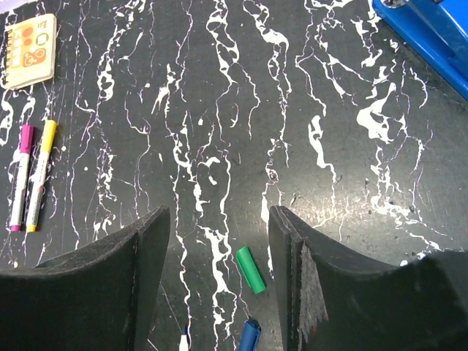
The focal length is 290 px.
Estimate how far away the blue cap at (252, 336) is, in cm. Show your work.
Actual size ≈ 1.5 cm
Edges: (242, 334), (259, 338)
Size in pixels = √((259 − 242)² + (338 − 334)²) = 17 px
Depth = focal length × actual size / size in pixels = 290 × 1.5 / 17 = 25.6 cm
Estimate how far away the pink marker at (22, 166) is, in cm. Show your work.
Actual size ≈ 13.8 cm
Edges: (14, 231), (28, 125)
Size in pixels = √((28 − 14)² + (231 − 125)²) = 107 px
Depth = focal length × actual size / size in pixels = 290 × 13.8 / 107 = 37.4 cm
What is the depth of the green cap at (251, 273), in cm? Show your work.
Actual size ≈ 4.0 cm
Edges: (240, 249), (260, 292)
Size in pixels = √((260 − 240)² + (292 − 249)²) = 47 px
Depth = focal length × actual size / size in pixels = 290 × 4.0 / 47 = 24.7 cm
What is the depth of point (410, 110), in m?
0.257
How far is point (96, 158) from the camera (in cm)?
34.6
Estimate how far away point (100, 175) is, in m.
0.339
